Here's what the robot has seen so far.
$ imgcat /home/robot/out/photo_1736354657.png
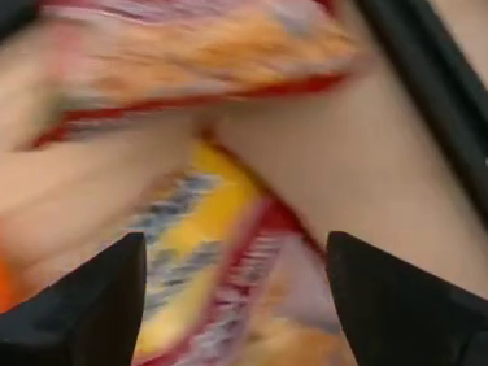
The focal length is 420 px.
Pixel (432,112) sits 17 cm from the camera.
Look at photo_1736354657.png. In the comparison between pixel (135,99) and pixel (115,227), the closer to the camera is pixel (135,99).
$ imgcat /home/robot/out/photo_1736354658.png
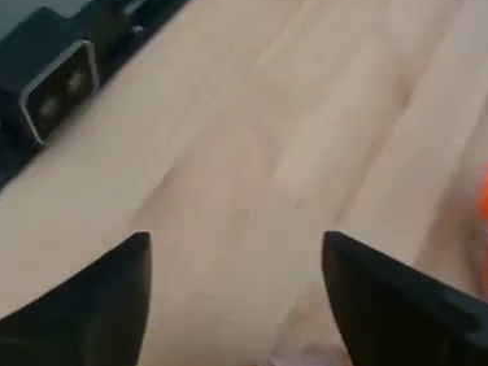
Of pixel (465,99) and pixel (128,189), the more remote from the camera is pixel (465,99).
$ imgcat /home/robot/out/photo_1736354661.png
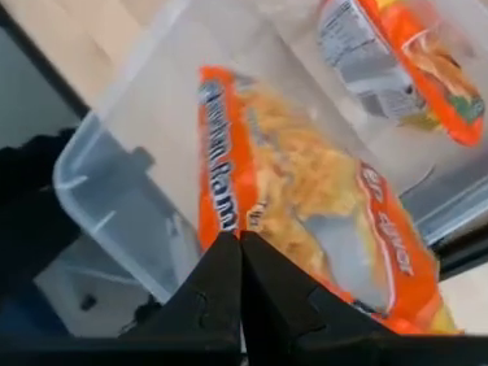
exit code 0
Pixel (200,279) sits 8 cm from the camera.
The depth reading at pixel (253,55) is 36 cm.
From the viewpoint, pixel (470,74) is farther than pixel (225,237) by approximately 23 cm.
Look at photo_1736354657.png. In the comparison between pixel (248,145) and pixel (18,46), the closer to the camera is pixel (248,145).
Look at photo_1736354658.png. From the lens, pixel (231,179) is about 22 cm away.
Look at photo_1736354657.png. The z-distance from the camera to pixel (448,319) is 7 cm.
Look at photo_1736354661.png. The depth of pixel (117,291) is 152 cm.
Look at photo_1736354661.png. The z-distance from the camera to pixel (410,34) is 21 cm.
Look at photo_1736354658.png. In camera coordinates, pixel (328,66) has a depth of 27 cm.
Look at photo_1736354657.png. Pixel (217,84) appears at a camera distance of 15 cm.
